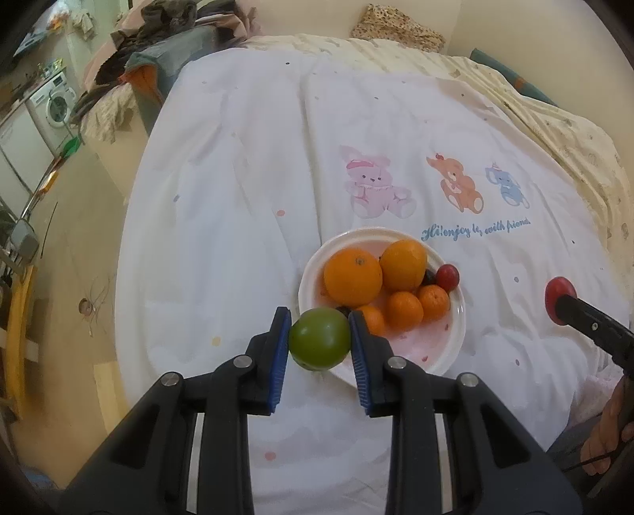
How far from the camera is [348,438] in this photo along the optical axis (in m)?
0.186

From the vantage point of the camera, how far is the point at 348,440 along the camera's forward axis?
0.606ft

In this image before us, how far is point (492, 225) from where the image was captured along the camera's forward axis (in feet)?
1.113

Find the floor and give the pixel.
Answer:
[75, 258]

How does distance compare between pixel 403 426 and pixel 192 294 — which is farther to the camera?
pixel 192 294

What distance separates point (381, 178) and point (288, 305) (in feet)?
0.814

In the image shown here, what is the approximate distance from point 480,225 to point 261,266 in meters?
0.345

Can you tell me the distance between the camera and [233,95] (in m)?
0.415

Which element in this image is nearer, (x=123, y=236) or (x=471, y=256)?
(x=123, y=236)

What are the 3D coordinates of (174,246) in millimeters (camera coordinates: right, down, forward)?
(-164, -9, 243)

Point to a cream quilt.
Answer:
(555, 126)

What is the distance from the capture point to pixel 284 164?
0.349 metres

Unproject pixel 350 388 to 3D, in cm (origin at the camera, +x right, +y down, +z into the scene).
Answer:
(3.2, 13.3, 21.5)

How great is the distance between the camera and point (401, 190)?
0.360m

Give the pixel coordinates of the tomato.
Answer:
(556, 292)

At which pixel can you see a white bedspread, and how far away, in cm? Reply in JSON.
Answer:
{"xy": [246, 178], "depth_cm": 32.5}

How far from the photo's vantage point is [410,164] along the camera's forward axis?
1.278 ft

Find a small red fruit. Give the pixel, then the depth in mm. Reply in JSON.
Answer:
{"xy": [447, 276], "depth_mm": 256}

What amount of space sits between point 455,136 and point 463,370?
496 millimetres

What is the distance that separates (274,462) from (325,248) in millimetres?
232

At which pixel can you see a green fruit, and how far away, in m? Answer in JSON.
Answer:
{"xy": [319, 338], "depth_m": 0.103}

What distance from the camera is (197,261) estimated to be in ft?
0.804

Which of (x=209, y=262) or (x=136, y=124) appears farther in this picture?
(x=136, y=124)
